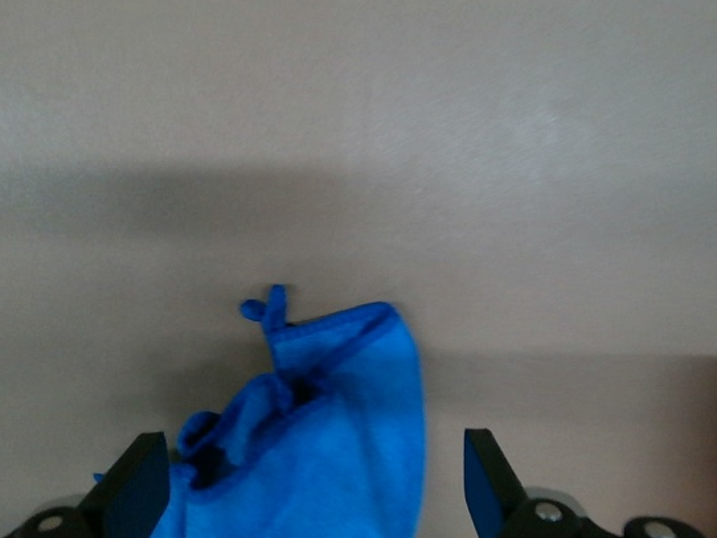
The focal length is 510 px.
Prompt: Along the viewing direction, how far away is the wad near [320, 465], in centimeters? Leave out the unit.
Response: 21.4

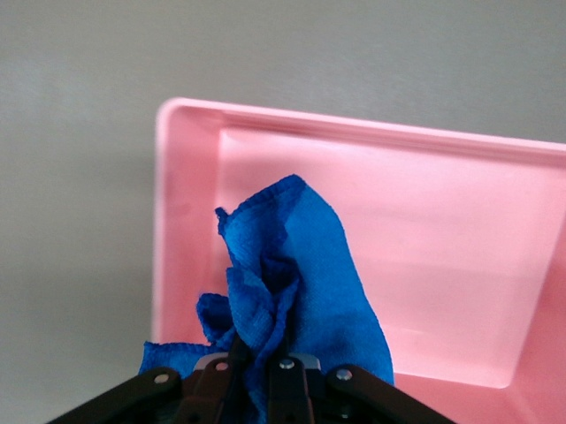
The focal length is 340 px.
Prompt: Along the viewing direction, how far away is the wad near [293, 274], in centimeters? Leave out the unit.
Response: 13.6

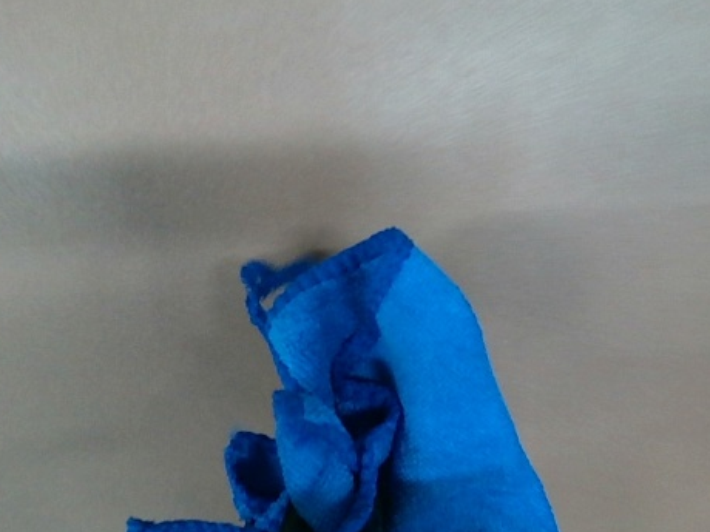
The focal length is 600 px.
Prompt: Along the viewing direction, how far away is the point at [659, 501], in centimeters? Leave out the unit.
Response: 22.7

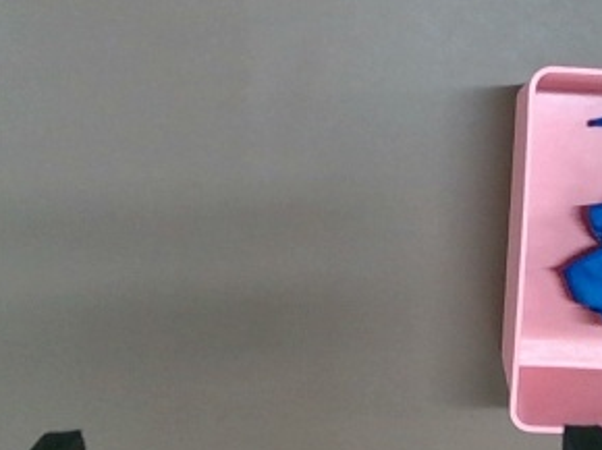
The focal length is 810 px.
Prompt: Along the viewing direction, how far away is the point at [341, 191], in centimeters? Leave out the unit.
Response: 62.7

